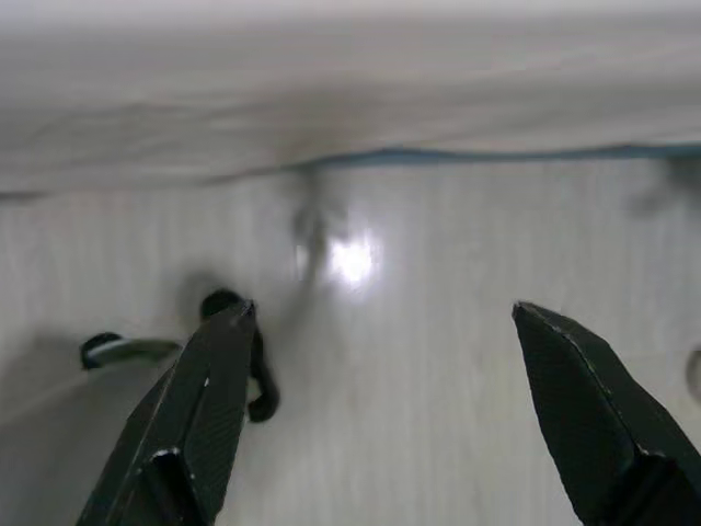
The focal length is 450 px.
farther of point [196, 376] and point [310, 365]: point [310, 365]
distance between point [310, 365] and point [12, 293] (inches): 15.6
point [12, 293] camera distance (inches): 22.2
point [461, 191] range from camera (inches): 24.5
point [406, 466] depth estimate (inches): 25.5
